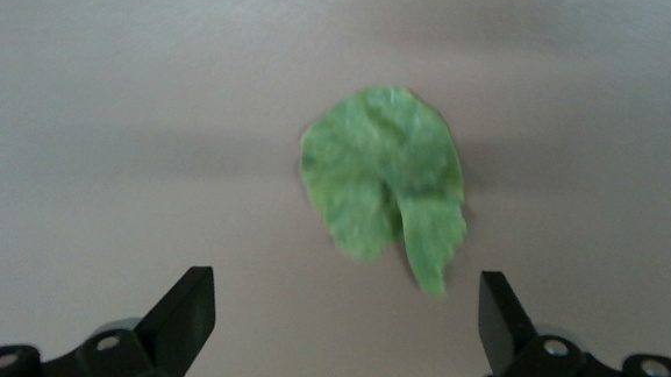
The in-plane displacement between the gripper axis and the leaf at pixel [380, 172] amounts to 1 centimetre right and 2 centimetres up.
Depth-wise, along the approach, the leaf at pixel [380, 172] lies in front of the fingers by 13 centimetres.
